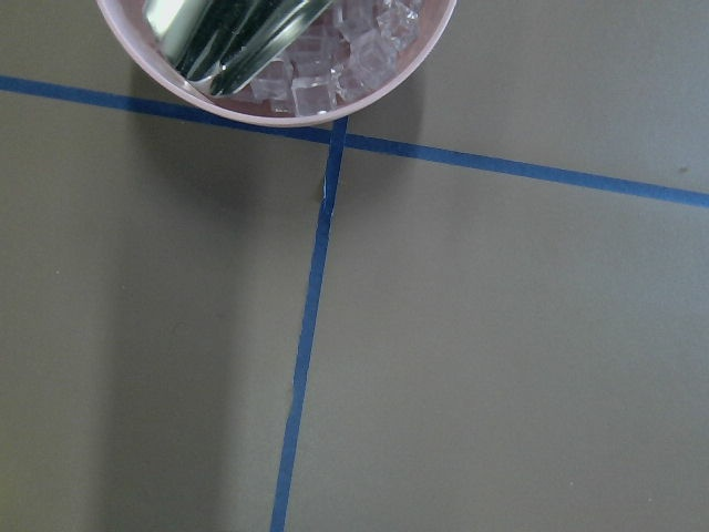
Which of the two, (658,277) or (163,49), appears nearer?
(163,49)

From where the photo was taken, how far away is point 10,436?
14.23 inches

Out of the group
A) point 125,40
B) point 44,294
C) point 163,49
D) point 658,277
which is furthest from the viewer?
point 658,277

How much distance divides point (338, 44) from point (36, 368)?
30.3cm

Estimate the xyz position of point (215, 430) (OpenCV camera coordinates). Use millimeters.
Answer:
(-101, 120, 370)

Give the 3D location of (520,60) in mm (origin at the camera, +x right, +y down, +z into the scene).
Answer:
(119, -148, 371)

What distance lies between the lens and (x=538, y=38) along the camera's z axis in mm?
372

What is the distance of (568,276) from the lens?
381 mm

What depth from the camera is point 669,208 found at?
0.384 meters

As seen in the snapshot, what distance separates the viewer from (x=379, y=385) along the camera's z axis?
376 millimetres

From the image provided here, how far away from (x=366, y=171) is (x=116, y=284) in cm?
19.4

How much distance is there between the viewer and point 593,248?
0.382 metres

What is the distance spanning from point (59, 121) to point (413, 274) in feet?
0.887

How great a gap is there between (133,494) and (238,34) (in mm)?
321

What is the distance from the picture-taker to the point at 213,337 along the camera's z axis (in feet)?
1.205

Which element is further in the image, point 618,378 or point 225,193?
point 618,378

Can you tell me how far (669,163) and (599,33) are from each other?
0.358ft

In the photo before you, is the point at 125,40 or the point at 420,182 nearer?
the point at 125,40

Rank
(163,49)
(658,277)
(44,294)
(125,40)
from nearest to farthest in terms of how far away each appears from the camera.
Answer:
1. (125,40)
2. (163,49)
3. (44,294)
4. (658,277)

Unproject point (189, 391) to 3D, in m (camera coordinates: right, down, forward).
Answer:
(-0.119, 0.092, 0.368)

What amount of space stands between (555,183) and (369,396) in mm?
208

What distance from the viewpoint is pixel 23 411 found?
0.361 metres

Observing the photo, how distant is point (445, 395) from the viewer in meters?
0.379
